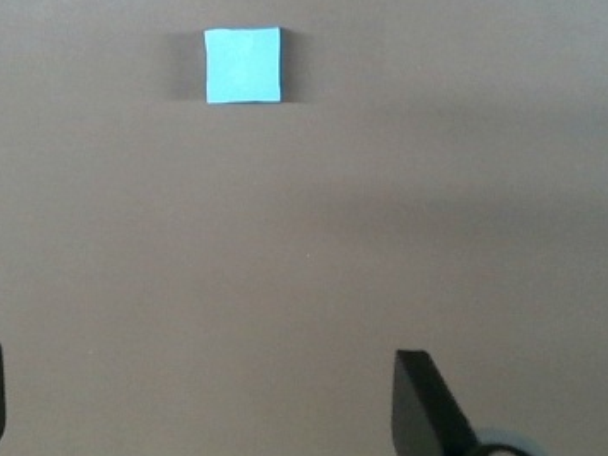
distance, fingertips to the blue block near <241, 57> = 39.3 cm.
